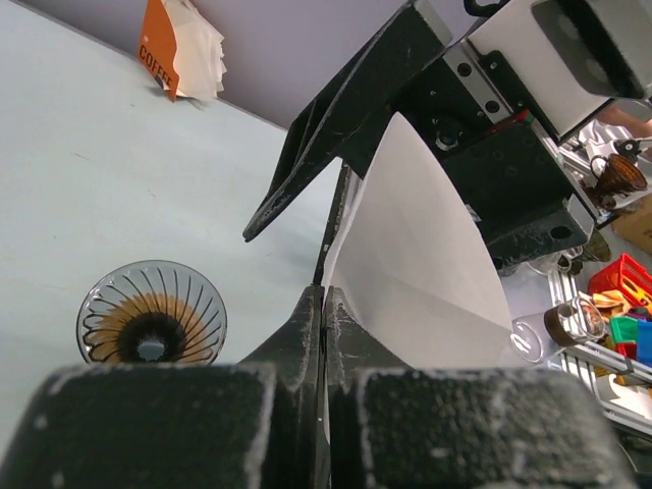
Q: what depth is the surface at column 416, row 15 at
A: 14.2 centimetres
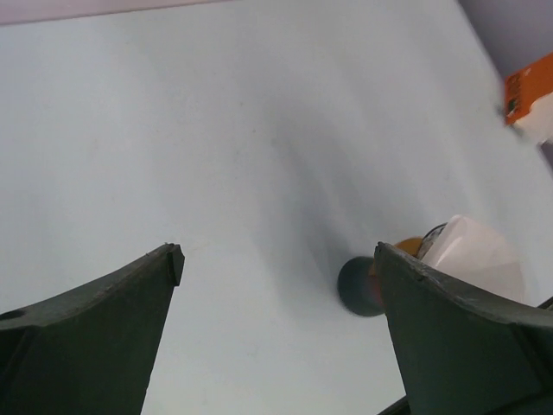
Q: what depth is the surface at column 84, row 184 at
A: 44.3 centimetres
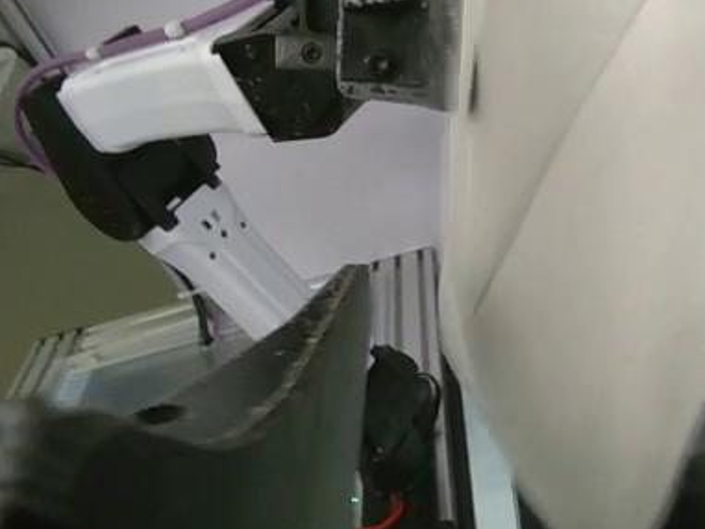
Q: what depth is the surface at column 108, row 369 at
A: 98.9 centimetres
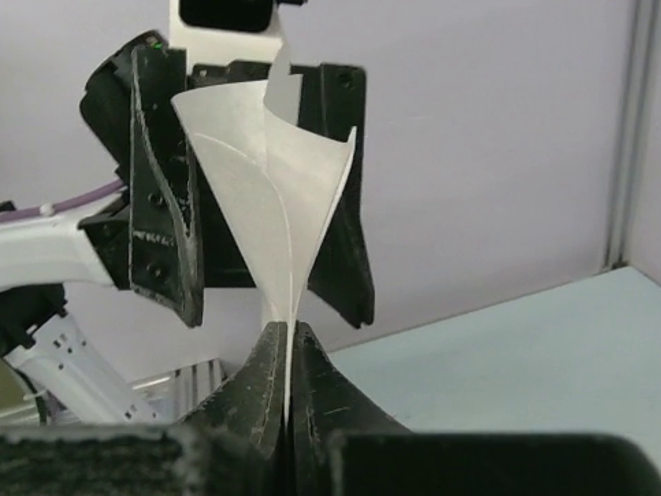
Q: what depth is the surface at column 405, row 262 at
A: 89.7 centimetres
